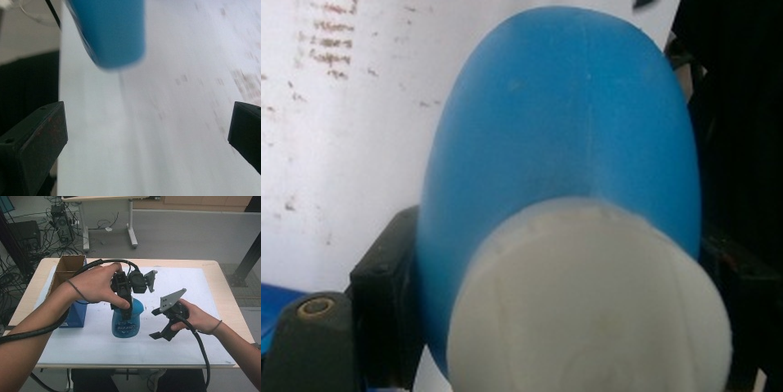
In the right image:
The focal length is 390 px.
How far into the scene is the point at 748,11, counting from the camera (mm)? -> roughly 347 mm
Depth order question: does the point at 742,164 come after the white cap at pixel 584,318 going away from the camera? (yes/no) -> yes
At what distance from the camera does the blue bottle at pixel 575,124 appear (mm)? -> roughly 67 mm
